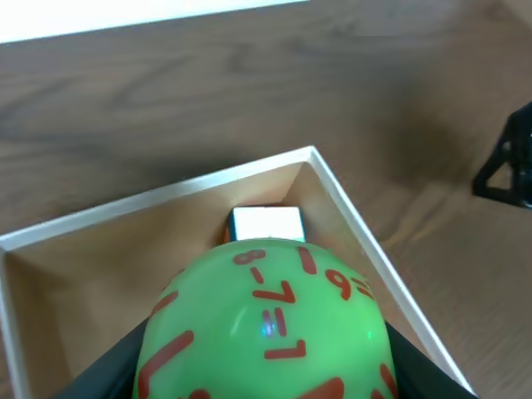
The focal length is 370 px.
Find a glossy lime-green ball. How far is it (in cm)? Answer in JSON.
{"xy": [268, 335], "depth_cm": 6.4}
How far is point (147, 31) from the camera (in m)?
0.409
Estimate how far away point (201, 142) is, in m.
0.350
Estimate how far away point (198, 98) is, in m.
0.378
